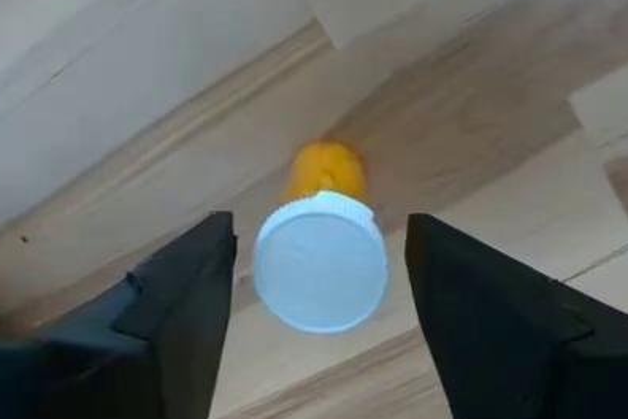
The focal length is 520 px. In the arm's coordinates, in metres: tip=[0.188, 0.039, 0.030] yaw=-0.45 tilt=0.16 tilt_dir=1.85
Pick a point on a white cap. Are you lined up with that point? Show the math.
White cap: at (317, 262)
Spot straight below the gripper: (330, 238)
Error right in the picture ≈ -0.002 m
Error up in the picture ≈ 0.001 m
Picture right, in the arm's axes = (cos(yaw), sin(yaw)) = (cos(-0.45), sin(-0.45)) = (0.900, -0.435)
Picture up, in the arm's axes = (-sin(yaw), cos(yaw)) = (0.435, 0.900)
Move = error right · picture right + error up · picture up = -0.002 · (0.900, -0.435) + 0.001 · (0.435, 0.900) = (-0.001, 0.002) m
Goal = tip + move = (0.188, 0.039) + (-0.001, 0.002) = (0.187, 0.041) m
Distance to move = √((-0.001)² + 0.002²) = 0.002 m
Lined up (within 0.02 m)? 0.002 < 0.02, so yes
